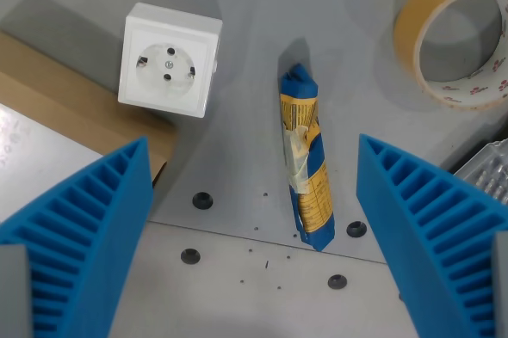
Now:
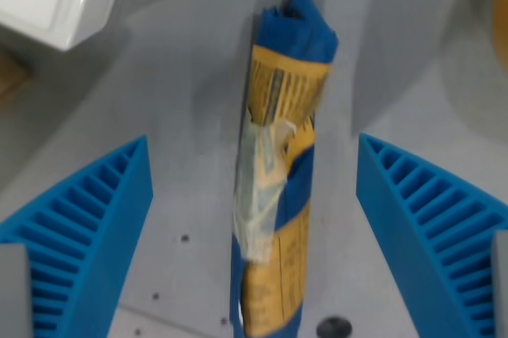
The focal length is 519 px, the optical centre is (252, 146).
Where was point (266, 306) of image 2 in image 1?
[312, 215]
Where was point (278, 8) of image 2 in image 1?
[288, 73]
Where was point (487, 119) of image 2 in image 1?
[406, 101]
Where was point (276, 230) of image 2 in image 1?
[309, 177]
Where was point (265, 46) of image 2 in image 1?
[285, 94]
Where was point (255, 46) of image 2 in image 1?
[281, 94]
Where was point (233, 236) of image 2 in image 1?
[289, 185]
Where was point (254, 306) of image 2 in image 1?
[306, 216]
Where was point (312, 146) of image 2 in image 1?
[319, 134]
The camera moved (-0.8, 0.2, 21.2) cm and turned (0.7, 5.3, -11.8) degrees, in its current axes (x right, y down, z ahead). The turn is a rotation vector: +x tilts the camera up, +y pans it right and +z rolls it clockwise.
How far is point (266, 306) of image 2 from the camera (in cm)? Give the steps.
Same point in image 1: (312, 215)
Lens distortion: small
With the camera's turn undone = (312, 215) rotated by (-0.7, -5.3, 11.8) degrees = (248, 227)
Disparity in y = 227 - 306 = -79 px
Pixels from centre = 227 - 146 = 81 px
Depth = (focal length * move down - pixels from centre * move ahead) / disparity = (519 * 0.2 - 81 * 21.2) / (-79) = (103.8 - 1717.2) / (-79) = -1613.4 / (-79) = 20.4 cm
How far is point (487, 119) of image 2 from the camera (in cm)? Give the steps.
Same point in image 1: (406, 101)
Lens distortion: small
With the camera's turn undone = (406, 101) rotated by (-0.7, -5.3, 11.8) degrees = (360, 135)
Disparity in x = 360 - 487 = -127 px
Pixels from centre = 360 - 252 = 108 px
Depth = (focal length * move right - pixels from centre * move ahead) / disparity = (519 * (-0.8) - 108 * 21.2) / (-127) = (-415.2 - 2289.6) / (-127) = -2704.8 / (-127) = 21.3 cm
